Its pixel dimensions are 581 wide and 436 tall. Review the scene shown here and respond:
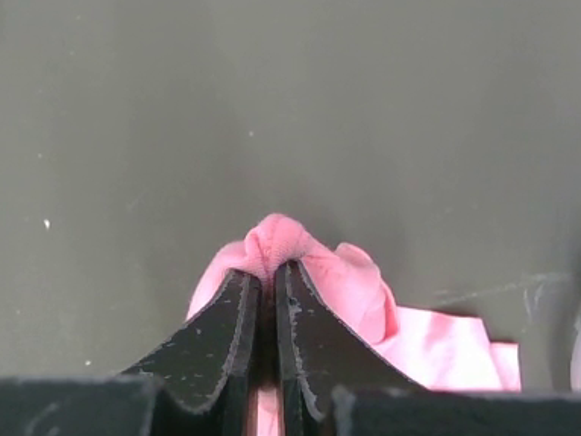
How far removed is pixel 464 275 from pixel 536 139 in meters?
0.103

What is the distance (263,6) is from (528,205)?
0.231 m

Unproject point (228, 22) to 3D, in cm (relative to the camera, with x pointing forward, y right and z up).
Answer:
(42.5, -4.5, 14.2)

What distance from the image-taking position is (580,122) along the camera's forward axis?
0.393 metres

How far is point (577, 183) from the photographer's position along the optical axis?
39.3 centimetres

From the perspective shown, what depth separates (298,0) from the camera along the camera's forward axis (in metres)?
0.418

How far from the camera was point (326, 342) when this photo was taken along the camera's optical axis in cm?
9.1

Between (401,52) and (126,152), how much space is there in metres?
0.211

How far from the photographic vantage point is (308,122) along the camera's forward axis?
0.417 meters

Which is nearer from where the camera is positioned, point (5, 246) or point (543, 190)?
point (543, 190)

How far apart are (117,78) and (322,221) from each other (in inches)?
7.30

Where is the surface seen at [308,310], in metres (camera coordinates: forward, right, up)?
(0.104, 0.003, -0.016)

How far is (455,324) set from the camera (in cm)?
40.4

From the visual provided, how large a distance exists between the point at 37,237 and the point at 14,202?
33 mm

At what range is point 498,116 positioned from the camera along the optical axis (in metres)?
0.400

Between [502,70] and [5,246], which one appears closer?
[502,70]

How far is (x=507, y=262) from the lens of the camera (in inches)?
15.74

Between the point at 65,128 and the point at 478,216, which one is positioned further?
the point at 65,128

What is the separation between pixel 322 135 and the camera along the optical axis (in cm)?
41.6

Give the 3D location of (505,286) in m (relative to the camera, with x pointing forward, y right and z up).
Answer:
(0.400, 0.144, -0.045)

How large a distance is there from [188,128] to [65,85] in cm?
10.3
